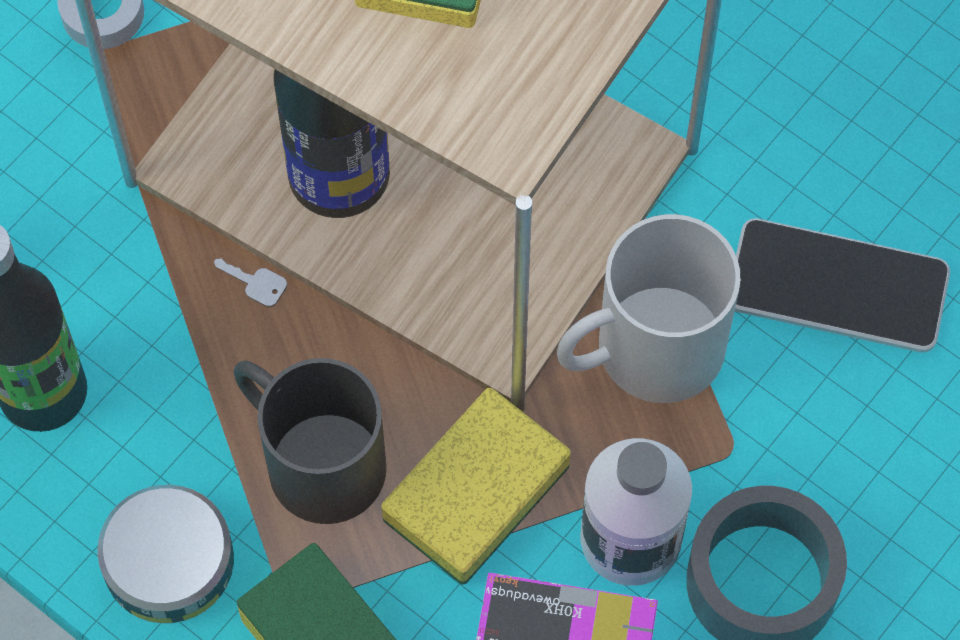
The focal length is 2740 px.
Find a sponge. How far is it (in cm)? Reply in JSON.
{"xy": [476, 485], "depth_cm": 176.5}
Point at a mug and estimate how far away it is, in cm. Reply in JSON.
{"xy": [319, 434], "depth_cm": 180.6}
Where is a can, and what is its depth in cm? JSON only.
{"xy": [166, 553], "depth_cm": 174.3}
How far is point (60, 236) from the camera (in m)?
1.870
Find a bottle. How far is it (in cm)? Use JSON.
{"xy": [635, 511], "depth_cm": 167.2}
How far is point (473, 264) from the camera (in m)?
1.847
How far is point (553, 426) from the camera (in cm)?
181.2
